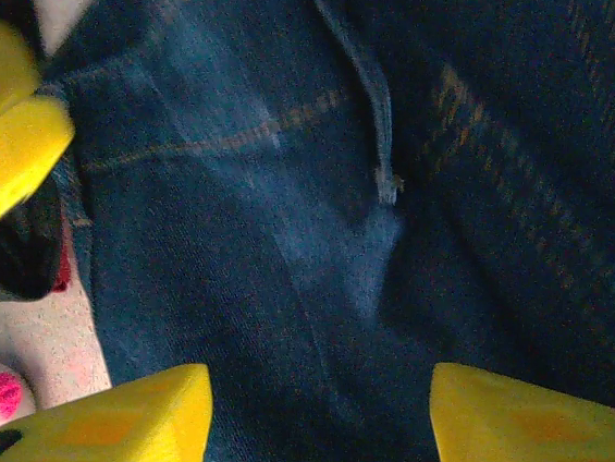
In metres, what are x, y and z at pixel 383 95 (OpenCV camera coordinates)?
(0.021, -0.037, 0.116)

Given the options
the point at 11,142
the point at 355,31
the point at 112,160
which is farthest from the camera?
the point at 112,160

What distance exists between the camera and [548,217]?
0.102m

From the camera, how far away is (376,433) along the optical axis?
0.137 m

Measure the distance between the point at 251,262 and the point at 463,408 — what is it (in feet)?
0.292

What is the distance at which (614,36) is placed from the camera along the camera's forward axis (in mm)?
89

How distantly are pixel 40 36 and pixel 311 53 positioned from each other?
0.756 feet

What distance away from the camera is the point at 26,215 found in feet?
0.876

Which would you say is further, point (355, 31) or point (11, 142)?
point (11, 142)

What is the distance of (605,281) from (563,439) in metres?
0.051

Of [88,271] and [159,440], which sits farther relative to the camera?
[88,271]

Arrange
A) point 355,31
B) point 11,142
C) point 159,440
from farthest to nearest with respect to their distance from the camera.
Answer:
point 11,142 > point 355,31 > point 159,440

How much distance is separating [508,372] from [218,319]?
96 mm

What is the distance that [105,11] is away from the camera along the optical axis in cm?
16.7

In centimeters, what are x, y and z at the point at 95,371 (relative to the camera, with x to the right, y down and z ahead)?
(-15.5, 10.2, 31.2)

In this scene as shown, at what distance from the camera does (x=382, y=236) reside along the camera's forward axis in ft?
0.401

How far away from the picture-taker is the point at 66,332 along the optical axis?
331 millimetres

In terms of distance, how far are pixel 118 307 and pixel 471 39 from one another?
0.164 m

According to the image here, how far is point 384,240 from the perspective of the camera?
4.82 inches

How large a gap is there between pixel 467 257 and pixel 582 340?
1.31 inches

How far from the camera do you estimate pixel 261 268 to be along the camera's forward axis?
146 mm

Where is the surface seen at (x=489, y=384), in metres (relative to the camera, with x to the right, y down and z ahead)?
(0.034, 0.028, 0.078)

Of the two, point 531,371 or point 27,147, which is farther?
point 27,147
